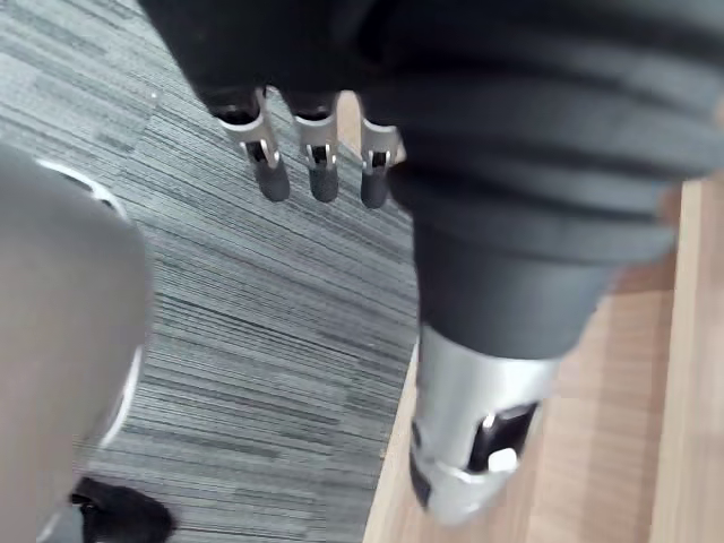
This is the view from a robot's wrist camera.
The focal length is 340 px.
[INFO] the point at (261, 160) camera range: 5.8 inches
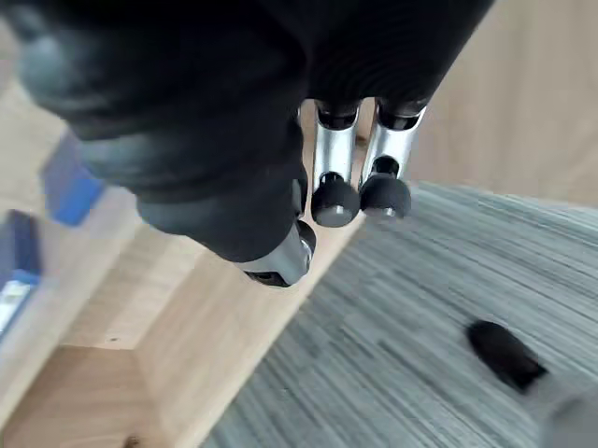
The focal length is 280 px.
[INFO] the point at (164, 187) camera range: 2.1 inches
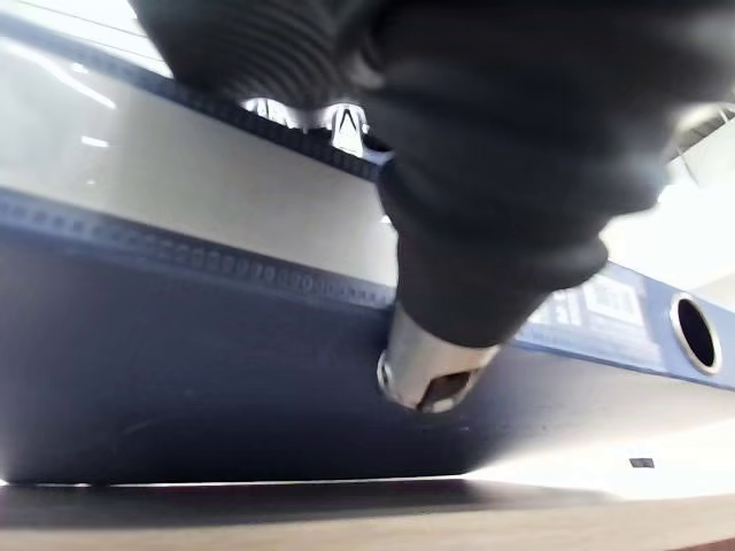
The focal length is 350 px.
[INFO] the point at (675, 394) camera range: 5.3 inches
